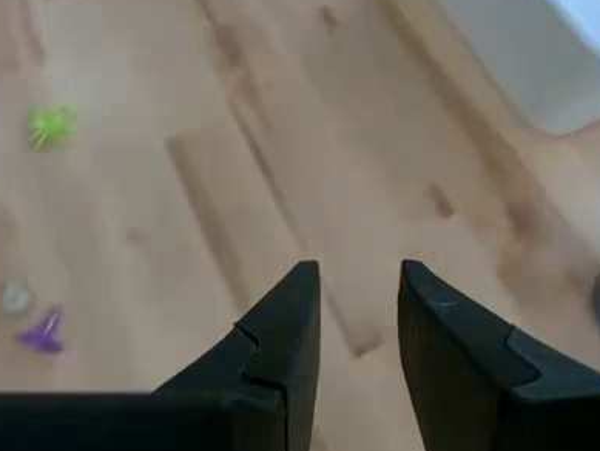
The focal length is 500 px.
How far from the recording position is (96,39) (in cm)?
31.1

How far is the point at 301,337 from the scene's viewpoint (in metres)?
0.07

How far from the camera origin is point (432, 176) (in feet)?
0.93

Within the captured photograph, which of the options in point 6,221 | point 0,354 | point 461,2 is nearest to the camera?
point 0,354

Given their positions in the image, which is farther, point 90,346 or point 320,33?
point 320,33

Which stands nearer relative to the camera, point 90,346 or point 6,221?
point 90,346

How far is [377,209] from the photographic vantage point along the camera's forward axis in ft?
0.91

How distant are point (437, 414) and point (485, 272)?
19.9 cm

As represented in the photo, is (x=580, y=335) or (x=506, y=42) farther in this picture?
(x=506, y=42)

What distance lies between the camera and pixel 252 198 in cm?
27.7

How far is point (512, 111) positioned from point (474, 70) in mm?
37

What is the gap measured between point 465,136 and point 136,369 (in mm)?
220

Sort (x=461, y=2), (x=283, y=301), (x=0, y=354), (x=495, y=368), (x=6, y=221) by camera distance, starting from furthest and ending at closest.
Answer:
1. (x=461, y=2)
2. (x=6, y=221)
3. (x=0, y=354)
4. (x=283, y=301)
5. (x=495, y=368)

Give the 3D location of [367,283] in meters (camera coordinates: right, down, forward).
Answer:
(0.036, 0.030, 0.262)

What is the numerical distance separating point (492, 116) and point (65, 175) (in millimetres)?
251

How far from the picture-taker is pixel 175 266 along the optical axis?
263 millimetres

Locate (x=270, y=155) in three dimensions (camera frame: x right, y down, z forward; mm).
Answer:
(-16, -40, 286)

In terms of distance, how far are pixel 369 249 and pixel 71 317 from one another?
0.15 metres

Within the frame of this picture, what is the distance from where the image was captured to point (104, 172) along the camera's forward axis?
28.0 centimetres

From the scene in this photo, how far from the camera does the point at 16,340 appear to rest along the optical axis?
248 mm

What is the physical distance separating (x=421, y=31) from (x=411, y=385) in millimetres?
280

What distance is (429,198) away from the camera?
0.28 m

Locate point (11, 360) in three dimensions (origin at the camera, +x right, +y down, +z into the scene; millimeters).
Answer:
(-137, 64, 245)
